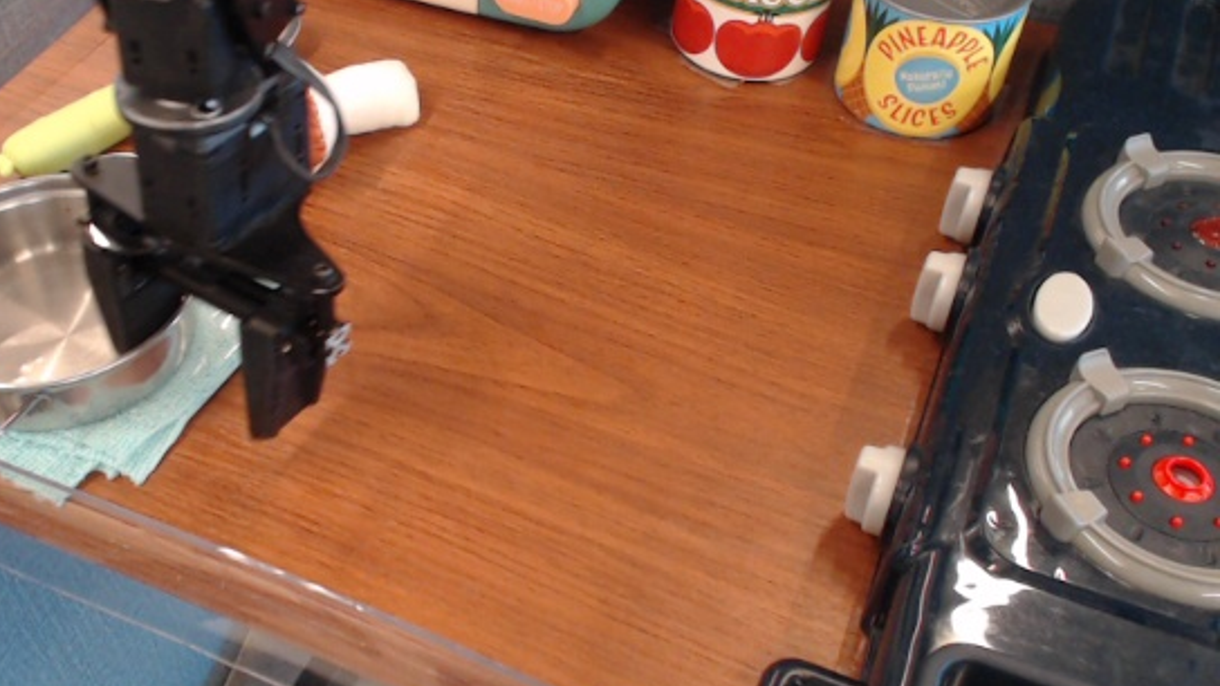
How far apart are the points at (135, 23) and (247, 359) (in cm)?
10.4
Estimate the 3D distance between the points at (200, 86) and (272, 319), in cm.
7.1
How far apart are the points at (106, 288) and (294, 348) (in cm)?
7.2
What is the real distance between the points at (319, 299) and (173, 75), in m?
0.074
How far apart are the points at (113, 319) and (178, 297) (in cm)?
2.7
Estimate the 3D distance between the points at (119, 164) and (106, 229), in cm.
2.0
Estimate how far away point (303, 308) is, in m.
0.392
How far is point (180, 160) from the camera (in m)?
0.374
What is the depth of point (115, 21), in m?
0.353
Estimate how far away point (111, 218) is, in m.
0.421
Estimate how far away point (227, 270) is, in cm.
41.2
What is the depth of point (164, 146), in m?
0.375
